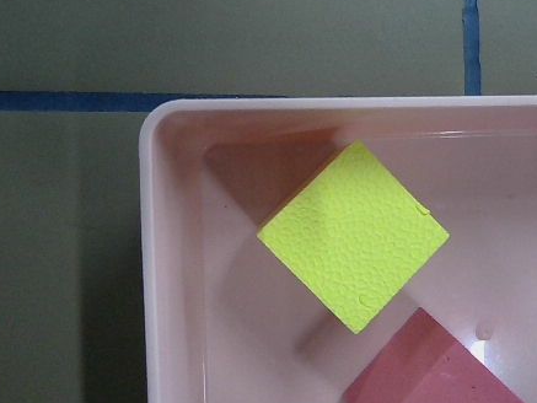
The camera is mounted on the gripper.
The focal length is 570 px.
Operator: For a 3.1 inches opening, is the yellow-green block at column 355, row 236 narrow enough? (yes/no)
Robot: yes
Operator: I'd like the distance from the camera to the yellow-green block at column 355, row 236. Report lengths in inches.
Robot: 9.9 inches
